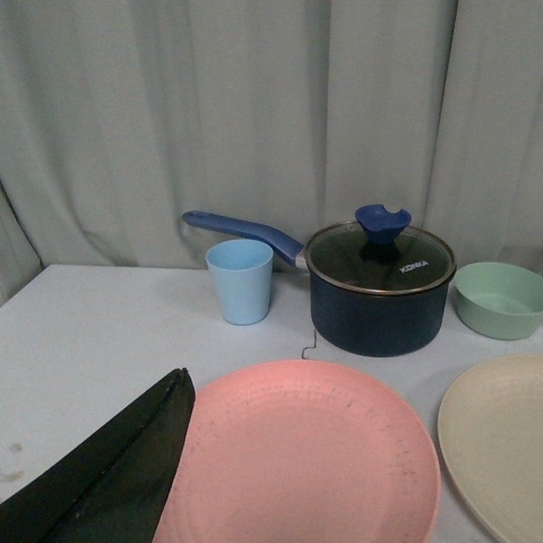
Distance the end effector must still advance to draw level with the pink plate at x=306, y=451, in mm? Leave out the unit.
184
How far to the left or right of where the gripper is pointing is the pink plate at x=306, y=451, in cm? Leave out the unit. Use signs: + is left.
3
